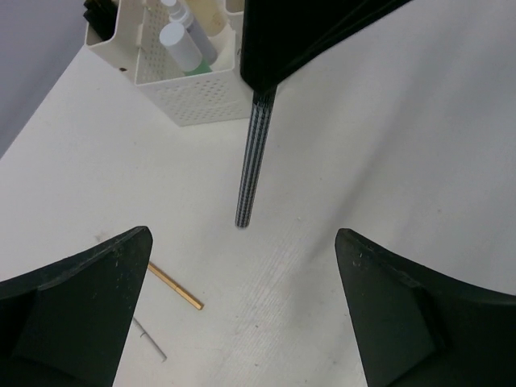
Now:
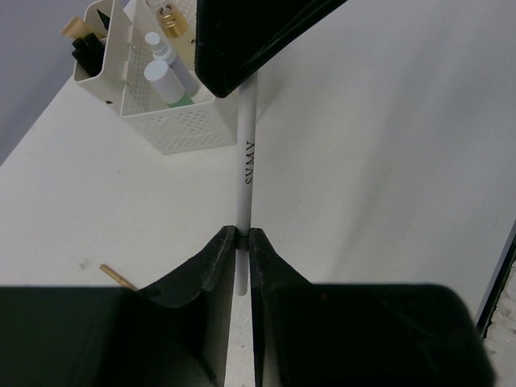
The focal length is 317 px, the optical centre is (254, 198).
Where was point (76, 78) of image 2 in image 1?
[89, 42]
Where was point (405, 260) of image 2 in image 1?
[434, 247]
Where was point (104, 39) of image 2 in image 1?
[117, 0]
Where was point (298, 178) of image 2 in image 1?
[321, 155]
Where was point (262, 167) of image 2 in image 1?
[283, 142]
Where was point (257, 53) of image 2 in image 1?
moved
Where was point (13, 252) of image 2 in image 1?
[32, 222]
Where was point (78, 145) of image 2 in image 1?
[93, 115]
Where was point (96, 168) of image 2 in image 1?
[111, 139]
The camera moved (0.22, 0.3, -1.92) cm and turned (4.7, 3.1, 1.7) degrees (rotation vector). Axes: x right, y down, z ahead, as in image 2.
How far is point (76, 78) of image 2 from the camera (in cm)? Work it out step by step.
In image 1: (89, 42)
Lens distortion: small
Without the rotation = (89, 42) rotated by (-4.7, -3.1, -1.7) degrees = (69, 74)
Disparity in x = 69 − 76 = -7 px, too small to triangulate
Depth by eye ≈ 36.4 cm
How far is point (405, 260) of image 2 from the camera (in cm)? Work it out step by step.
In image 1: (434, 247)
Lens distortion: small
Without the rotation = (434, 247) rotated by (-4.7, -3.1, -1.7) degrees = (416, 267)
Disparity in x = 416 − 405 = 11 px
Pixels from centre = 416 − 254 = 162 px
Depth = (focal length × move right − pixels from centre × move ahead) / disparity = (317 × 0.22 − 162 × (-1.92)) / 11 = (69.74 − (-311.04)) / 11 = 380.78 / 11 = 34.6 cm
